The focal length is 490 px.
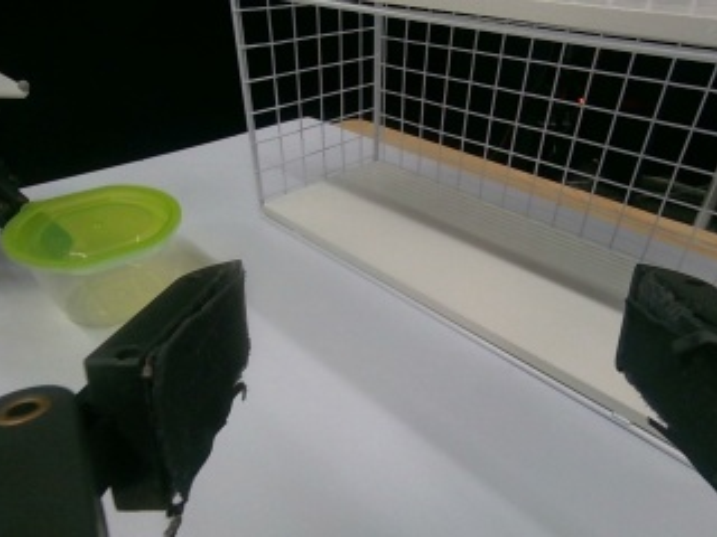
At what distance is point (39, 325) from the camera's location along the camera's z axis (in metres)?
0.336

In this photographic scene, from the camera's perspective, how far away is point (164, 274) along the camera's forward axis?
0.385m

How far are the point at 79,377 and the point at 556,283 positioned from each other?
32.0 cm

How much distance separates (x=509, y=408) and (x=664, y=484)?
0.268 ft

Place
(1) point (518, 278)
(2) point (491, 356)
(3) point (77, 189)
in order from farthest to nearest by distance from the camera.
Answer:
1. (3) point (77, 189)
2. (1) point (518, 278)
3. (2) point (491, 356)

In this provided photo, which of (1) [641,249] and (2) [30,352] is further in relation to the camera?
(1) [641,249]

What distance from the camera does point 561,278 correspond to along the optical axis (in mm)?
353

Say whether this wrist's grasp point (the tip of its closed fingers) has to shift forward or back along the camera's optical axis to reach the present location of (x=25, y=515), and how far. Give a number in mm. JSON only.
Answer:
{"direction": "back", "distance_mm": 64}

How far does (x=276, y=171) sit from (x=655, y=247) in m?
0.389

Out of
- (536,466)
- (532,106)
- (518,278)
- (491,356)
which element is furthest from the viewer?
(532,106)

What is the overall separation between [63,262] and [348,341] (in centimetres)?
17.4

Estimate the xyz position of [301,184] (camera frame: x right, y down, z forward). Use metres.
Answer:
(-0.060, -0.089, 0.522)

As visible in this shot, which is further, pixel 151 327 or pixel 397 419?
pixel 397 419

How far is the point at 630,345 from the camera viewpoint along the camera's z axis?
8.6 cm

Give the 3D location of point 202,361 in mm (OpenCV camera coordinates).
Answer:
(-24, 15, 78)

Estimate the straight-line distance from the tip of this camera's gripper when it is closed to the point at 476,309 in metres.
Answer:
0.225

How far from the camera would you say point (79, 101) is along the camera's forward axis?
0.626 meters

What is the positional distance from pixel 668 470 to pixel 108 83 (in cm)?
71.2

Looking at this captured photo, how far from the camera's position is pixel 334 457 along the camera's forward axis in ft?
0.816

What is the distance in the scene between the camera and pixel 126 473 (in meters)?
0.070

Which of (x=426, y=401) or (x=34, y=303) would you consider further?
(x=34, y=303)

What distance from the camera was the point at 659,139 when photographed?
17.74 inches

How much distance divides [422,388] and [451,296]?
7.8cm

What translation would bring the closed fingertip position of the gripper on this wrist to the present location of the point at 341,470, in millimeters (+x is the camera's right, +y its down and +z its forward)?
(-23, 94, 130)

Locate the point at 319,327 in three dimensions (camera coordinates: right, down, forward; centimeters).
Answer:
(-2.6, 4.0, 33.2)

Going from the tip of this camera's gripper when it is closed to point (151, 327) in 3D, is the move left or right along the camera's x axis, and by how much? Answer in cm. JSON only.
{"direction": "left", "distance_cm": 4.5}

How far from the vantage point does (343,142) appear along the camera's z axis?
0.632 m
